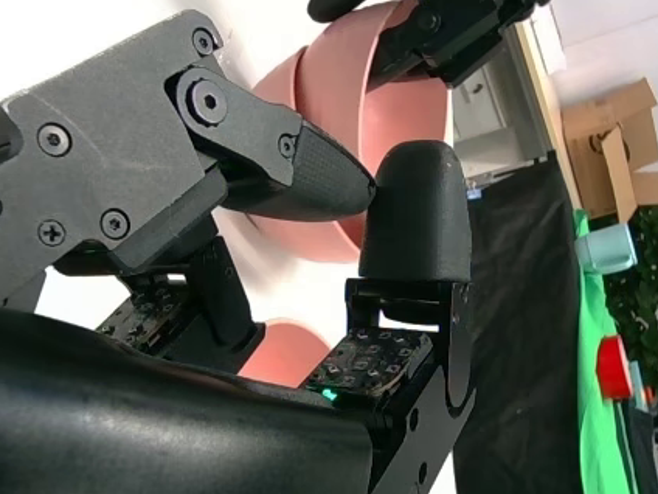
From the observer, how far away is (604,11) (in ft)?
6.375

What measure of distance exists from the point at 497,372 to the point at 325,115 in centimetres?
72.1

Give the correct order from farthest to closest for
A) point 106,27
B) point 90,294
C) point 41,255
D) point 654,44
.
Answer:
point 654,44
point 106,27
point 90,294
point 41,255

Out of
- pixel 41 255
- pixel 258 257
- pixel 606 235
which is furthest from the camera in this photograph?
pixel 606 235

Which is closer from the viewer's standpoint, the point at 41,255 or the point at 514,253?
the point at 41,255

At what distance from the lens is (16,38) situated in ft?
0.785

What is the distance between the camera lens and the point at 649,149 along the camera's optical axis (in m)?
2.077

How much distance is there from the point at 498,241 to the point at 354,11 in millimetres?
770

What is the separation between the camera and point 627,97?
2.015 m

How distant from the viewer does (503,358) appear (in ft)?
3.046

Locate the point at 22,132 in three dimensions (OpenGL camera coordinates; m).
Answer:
(-0.033, 0.012, -0.070)

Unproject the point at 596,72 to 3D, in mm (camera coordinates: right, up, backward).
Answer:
(922, 602, -2067)

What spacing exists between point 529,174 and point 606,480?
527 millimetres

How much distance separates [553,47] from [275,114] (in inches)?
84.66

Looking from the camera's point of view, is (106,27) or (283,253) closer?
(106,27)

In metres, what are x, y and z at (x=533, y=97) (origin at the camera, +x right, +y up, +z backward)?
(0.636, 0.466, -1.886)

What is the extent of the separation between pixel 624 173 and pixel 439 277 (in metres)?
2.084

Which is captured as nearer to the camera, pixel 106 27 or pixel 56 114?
pixel 56 114

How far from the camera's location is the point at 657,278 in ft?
10.539

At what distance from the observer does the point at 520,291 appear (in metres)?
0.963

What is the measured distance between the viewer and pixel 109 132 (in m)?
0.078

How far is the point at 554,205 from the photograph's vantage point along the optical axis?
101.1 cm
